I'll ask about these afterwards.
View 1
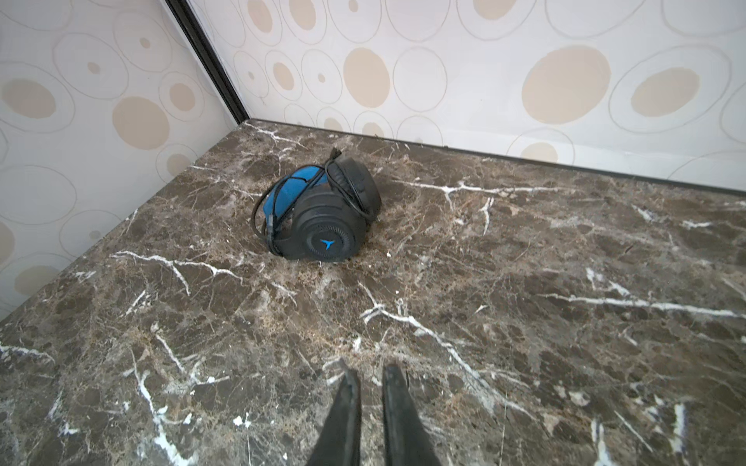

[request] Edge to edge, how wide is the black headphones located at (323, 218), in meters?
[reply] 0.17 meters wide.
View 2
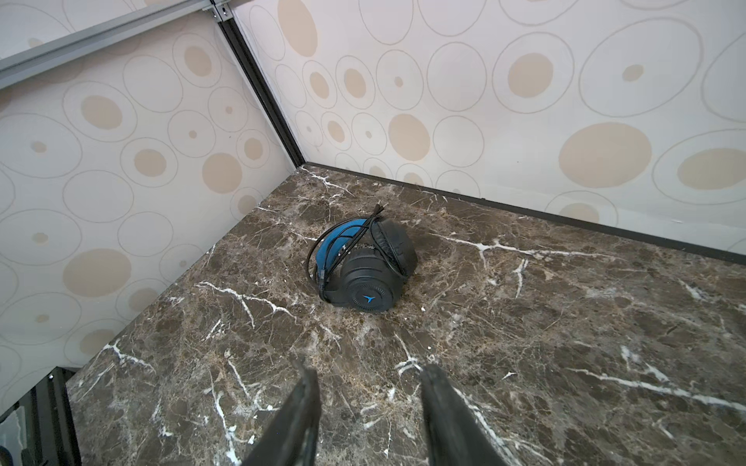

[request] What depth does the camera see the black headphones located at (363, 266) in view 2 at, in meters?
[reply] I'd estimate 0.37 meters.
